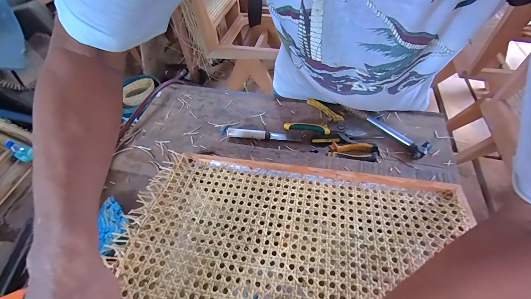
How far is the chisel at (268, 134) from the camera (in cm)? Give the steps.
Edge pixels: (226, 131), (301, 138)
Actual span across the line of sight: about 19.1 cm
Span in pixels = sqrt((301 - 226)^2 + (138 - 131)^2) = 75 px
Focal length: about 250 px
Distance = focal length * actual span / span in pixels = 250 * 19.1 / 75 = 63.7 cm
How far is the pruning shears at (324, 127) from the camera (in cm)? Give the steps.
Edge pixels: (284, 128), (356, 143)
Actual span across the line of sight: about 18.5 cm
Span in pixels = sqrt((356 - 284)^2 + (143 - 128)^2) = 74 px
Distance = focal length * actual span / span in pixels = 250 * 18.5 / 74 = 62.5 cm
